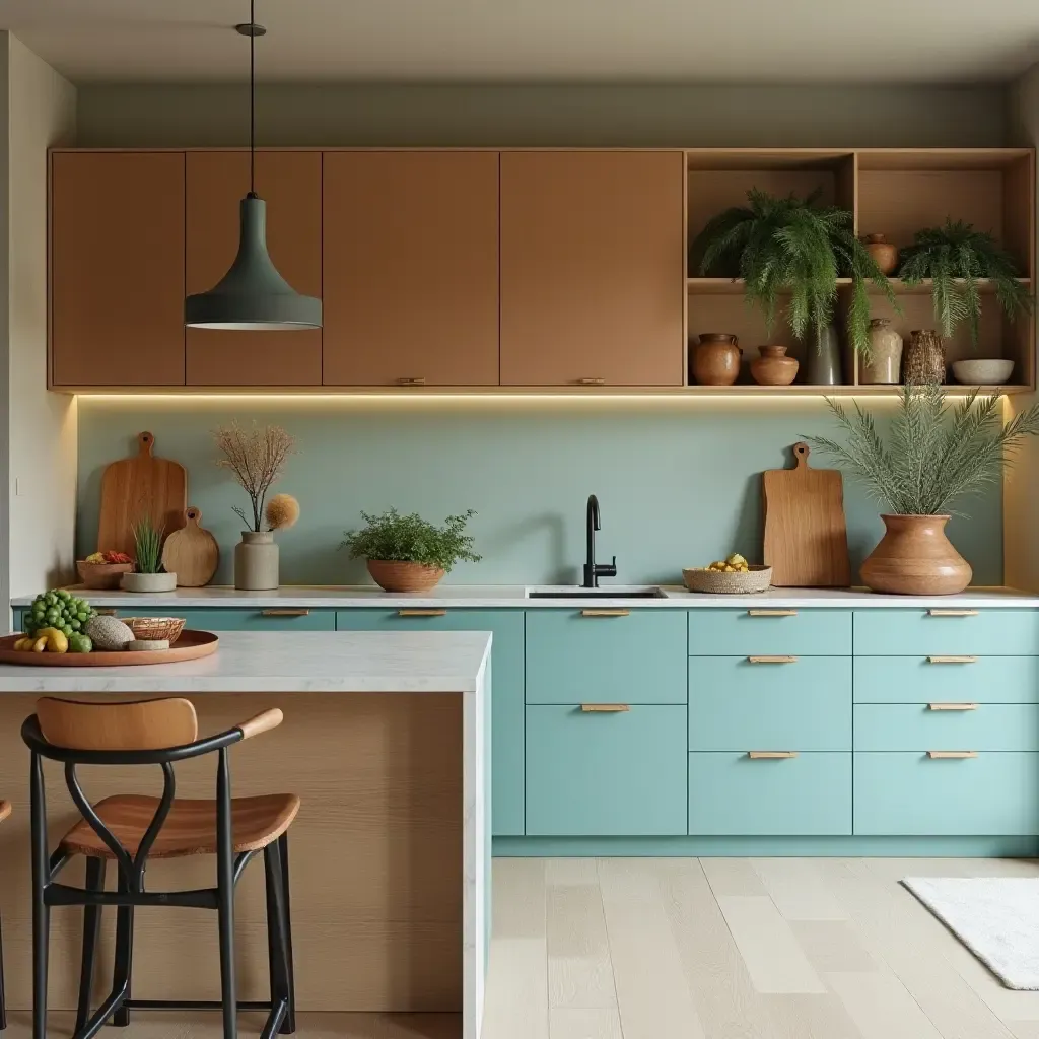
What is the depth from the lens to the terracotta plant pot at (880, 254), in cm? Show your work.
Opposite edges: (866, 236), (893, 272)
Actual size parallel to the image plane ≈ 16.5 cm
Size in the image = √((893 - 866)² + (272 - 236)²) = 45 px
Focal length ≈ 1250 px
Distance from the camera = focal length × actual size / size in the image = 1250 × 16.5 / 45 = 458.3 cm
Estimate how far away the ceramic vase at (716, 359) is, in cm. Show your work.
Opposite edges: (716, 333), (716, 386)
Actual size parallel to the image plane ≈ 19.5 cm
Size in the image = 386 - 333 = 53 px
Distance from the camera = focal length × actual size / size in the image = 1250 × 19.5 / 53 = 459.9 cm
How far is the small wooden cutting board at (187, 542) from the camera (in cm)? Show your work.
Opposite edges: (190, 507), (190, 587)
Actual size parallel to the image plane ≈ 30.8 cm
Size in the image = 587 - 507 = 80 px
Distance from the camera = focal length × actual size / size in the image = 1250 × 30.8 / 80 = 481.2 cm
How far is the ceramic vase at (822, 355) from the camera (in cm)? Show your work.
Opposite edges: (826, 326), (826, 386)
Actual size parallel to the image plane ≈ 21.8 cm
Size in the image = 386 - 326 = 60 px
Distance from the camera = focal length × actual size / size in the image = 1250 × 21.8 / 60 = 454.2 cm
